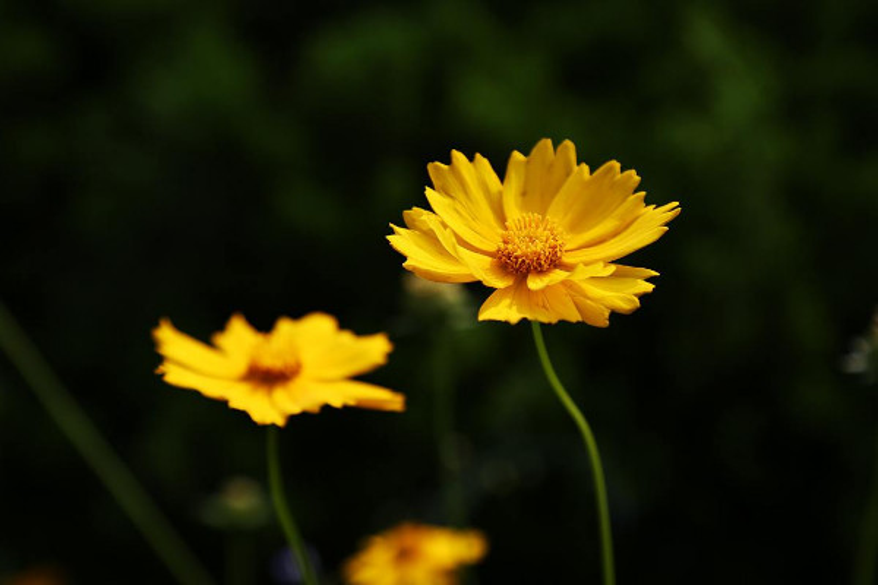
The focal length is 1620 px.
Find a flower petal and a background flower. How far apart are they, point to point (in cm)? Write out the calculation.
Flower petal: at (341, 395), depth ≈ 31.7 cm
Background flower: at (278, 366), depth ≈ 33.1 cm
Gap in the image plane ≈ 1.5 cm
Depth gap = 33.1 - 31.7 = 1.4 cm
Total distance = √(gap in the image plane² + depth gap²) = √(1.5² + 1.4²) = 2.1 cm
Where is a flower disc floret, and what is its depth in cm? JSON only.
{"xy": [530, 244], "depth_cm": 31.3}
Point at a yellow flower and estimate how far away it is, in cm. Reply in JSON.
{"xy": [534, 236], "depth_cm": 31.3}
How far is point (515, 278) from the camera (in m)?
0.31
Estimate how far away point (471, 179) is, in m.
0.31
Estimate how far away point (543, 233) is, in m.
0.31
